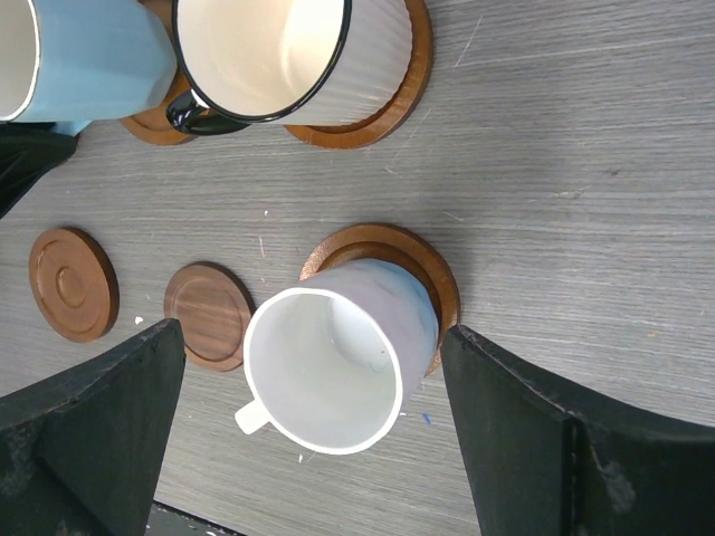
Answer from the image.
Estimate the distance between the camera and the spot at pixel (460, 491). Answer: 33.1 centimetres.
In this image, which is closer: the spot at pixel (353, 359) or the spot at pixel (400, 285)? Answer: The spot at pixel (400, 285).
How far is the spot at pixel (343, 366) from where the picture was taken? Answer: 32.3 centimetres.
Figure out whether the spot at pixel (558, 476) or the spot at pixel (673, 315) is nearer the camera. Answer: The spot at pixel (558, 476).
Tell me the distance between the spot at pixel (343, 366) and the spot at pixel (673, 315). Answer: 18.8 centimetres.
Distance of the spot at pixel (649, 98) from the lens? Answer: 24.5 centimetres.
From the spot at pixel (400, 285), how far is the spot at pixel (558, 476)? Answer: 18.7 centimetres.
